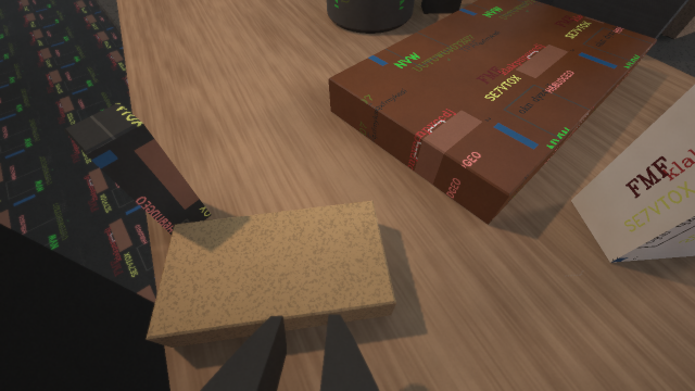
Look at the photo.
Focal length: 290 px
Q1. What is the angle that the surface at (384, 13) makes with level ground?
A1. 90 deg.

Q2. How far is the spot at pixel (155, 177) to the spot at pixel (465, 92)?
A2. 168 mm.

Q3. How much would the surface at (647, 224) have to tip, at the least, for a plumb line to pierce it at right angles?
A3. 90 deg.

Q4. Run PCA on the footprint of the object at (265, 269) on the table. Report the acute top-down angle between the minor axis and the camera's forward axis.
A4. 8 deg.

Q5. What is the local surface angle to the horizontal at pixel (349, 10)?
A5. 90 deg.

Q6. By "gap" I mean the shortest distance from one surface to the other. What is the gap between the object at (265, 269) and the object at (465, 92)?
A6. 43 mm.

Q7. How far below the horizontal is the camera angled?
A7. 54 deg.

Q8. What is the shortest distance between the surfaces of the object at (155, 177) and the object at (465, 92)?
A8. 103 mm.

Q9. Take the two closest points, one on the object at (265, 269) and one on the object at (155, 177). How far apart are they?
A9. 6 mm.

